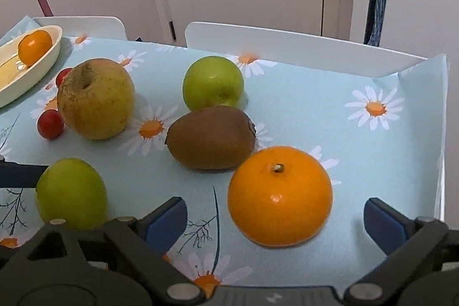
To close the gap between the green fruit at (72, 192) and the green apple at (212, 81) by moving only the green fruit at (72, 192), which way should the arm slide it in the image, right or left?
right
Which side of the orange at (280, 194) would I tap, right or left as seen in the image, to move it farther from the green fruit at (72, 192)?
left
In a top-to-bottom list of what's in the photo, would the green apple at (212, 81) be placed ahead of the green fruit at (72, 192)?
yes
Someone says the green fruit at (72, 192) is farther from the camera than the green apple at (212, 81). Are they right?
no
